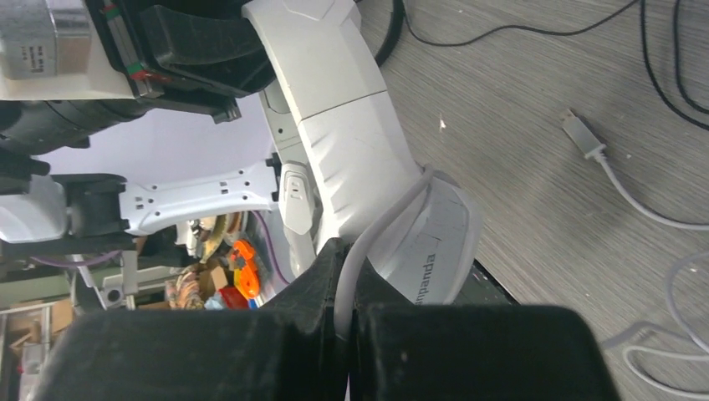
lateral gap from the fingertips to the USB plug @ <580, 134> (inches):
8 right
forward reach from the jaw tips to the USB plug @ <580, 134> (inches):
7
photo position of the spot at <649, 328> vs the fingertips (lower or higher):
lower
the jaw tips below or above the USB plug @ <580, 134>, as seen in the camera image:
below
